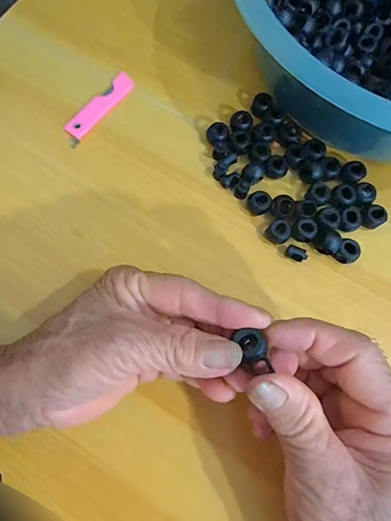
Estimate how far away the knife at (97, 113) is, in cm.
28.8
